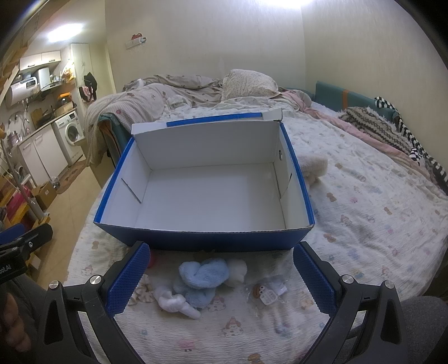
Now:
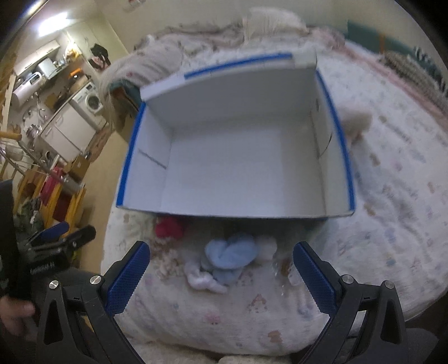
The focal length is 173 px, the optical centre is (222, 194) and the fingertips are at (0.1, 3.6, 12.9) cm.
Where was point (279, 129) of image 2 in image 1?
[246, 175]
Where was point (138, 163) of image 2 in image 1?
[118, 190]
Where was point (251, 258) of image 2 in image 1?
[224, 278]
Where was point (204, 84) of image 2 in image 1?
[185, 130]
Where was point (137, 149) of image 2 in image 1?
[120, 176]
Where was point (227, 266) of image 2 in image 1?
[202, 285]
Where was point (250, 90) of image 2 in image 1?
[225, 140]
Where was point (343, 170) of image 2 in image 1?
[302, 198]
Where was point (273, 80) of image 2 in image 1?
[245, 132]
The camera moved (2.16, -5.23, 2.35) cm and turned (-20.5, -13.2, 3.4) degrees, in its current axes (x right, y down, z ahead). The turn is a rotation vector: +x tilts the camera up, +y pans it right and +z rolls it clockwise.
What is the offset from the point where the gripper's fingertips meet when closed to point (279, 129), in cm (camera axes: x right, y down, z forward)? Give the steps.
Match in image 1: (246, 175)
Lens distortion: too large to triangulate
Depth by eye ≈ 31.2 cm
Right of the camera ≈ 11.3 cm
Down from the camera ≈ -12.8 cm
Offset = (right, down, depth) - fingertips = (11.3, -12.8, 31.2) - (0.1, 3.6, 12.9) = (11.2, -16.4, 18.3) cm
Between the fingers? no
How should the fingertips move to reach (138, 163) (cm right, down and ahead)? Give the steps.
Match in image 1: (118, 190)
Lens distortion: too large to triangulate
Depth by eye ≈ 29.2 cm
Right of the camera ≈ -15.8 cm
Down from the camera ≈ -5.7 cm
Offset = (right, down, depth) - fingertips = (-15.8, -5.7, 29.2) - (0.1, 3.6, 12.9) = (-15.9, -9.3, 16.3) cm
Between the fingers? no
